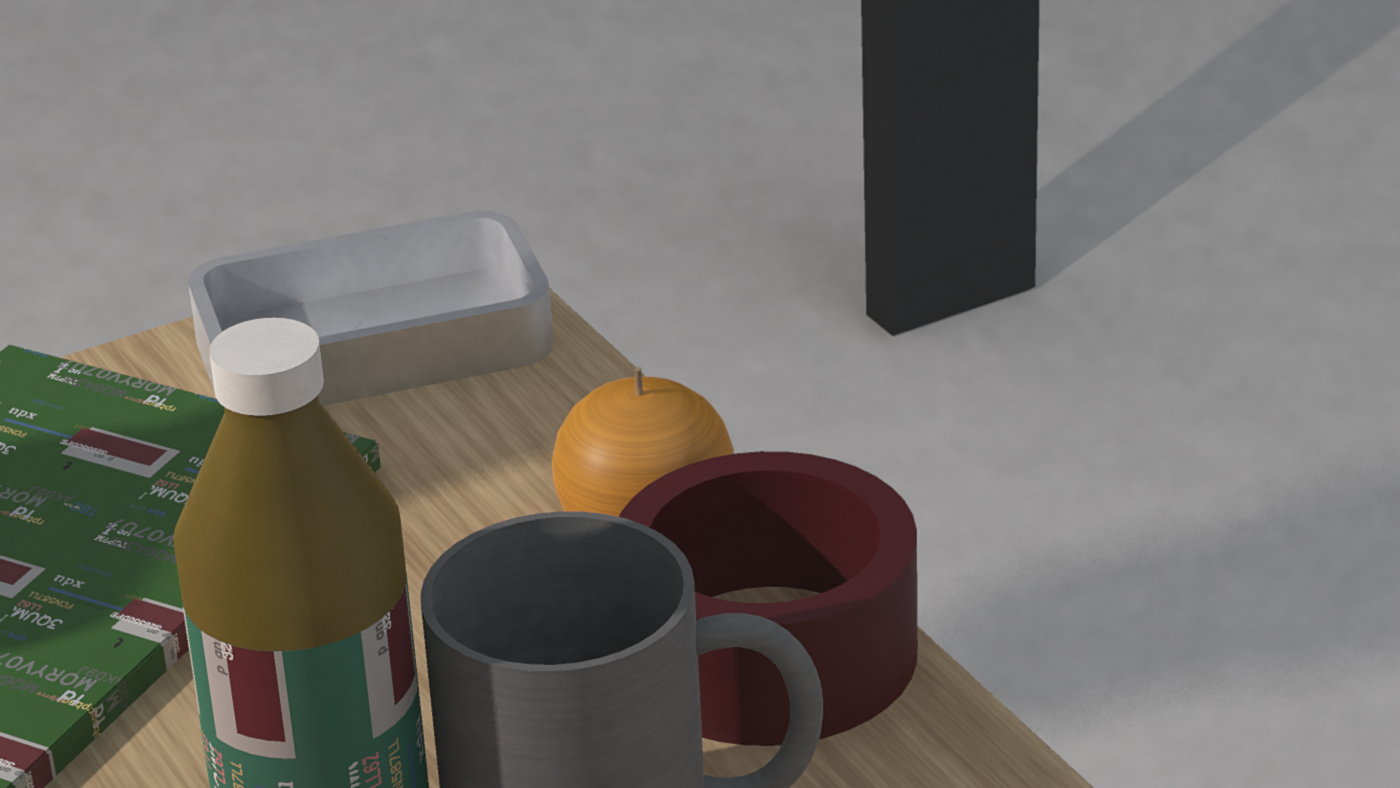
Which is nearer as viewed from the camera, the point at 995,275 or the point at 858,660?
the point at 858,660

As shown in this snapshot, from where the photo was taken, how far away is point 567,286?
2.928 metres

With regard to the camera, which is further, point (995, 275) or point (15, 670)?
point (995, 275)

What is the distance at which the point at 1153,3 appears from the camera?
334.8 cm

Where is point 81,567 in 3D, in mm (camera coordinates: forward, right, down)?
(1175, -213, 60)

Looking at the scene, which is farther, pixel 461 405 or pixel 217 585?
pixel 461 405

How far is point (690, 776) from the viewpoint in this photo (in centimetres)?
101.2

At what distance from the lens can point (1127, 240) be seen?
2957 mm

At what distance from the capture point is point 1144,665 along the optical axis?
96.14 inches

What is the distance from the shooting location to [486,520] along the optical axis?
1.210m

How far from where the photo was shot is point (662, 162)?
3.111 meters

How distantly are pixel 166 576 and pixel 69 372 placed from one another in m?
0.146

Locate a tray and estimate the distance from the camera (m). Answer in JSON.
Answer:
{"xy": [391, 302], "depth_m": 1.335}

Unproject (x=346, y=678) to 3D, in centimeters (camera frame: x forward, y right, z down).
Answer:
(95.9, -10.0, 8.0)

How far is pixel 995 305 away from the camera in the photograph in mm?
2873

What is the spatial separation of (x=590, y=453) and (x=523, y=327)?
0.465ft

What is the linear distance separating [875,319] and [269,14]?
33.99 inches

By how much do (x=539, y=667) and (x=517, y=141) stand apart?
2219mm
